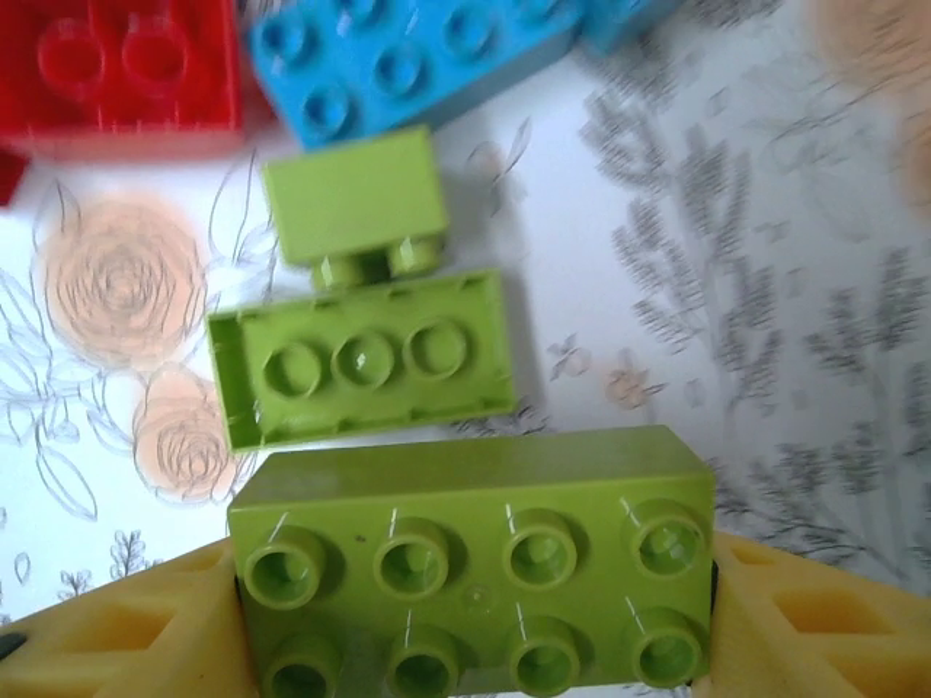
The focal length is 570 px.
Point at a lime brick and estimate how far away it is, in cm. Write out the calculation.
Position in the image: (538, 566)
Edge pixels: (240, 586), (711, 553)
Size in the image = √((711 − 240)² + (586 − 553)²) = 472 px
True size ≈ 6.1 cm
Depth = focal length × true size / size in the image = 570 × 6.1 / 472 = 7.4 cm
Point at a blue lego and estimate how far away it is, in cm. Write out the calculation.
Position in the image: (346, 69)
Edge pixels: (258, 74), (530, 74)
Size in the image = 530 − 258 = 272 px
True size ≈ 5.9 cm
Depth = focal length × true size / size in the image = 570 × 5.9 / 272 = 12.4 cm
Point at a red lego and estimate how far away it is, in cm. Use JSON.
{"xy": [108, 79], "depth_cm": 11.1}
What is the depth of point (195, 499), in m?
0.138
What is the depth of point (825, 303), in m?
0.140
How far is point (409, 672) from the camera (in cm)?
7.7
